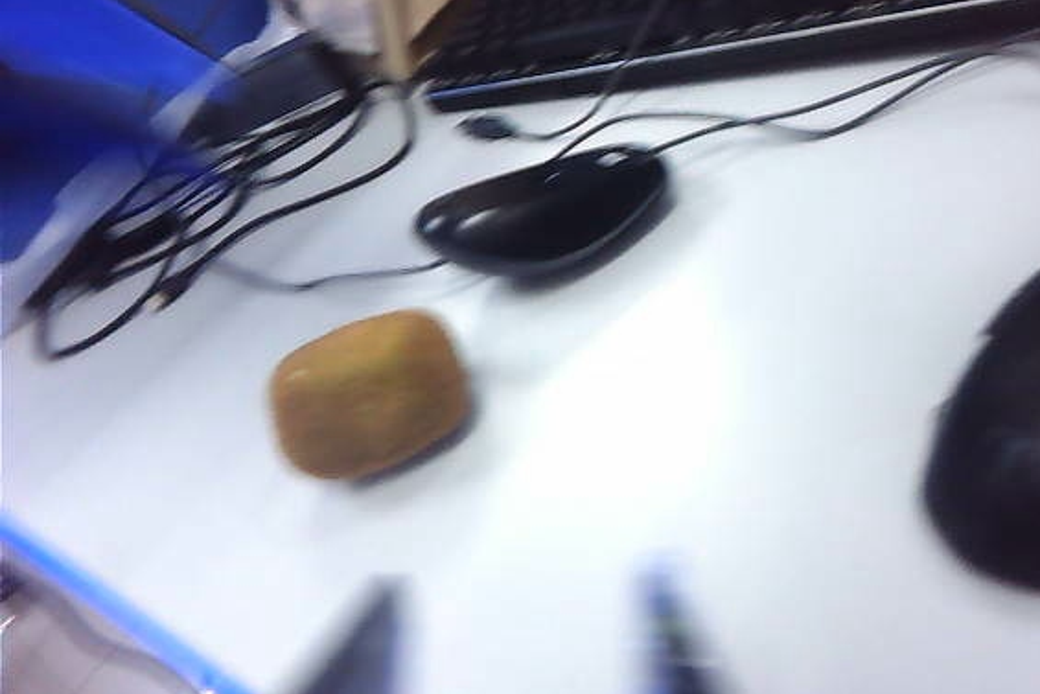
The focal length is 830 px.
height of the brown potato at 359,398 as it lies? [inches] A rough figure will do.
2 inches
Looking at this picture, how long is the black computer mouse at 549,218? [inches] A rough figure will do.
4 inches
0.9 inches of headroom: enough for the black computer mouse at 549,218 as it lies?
Nope
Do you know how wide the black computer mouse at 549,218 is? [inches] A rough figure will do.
2 inches
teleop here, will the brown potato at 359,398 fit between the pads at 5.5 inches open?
Yep
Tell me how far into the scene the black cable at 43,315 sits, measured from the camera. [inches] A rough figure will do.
20 inches
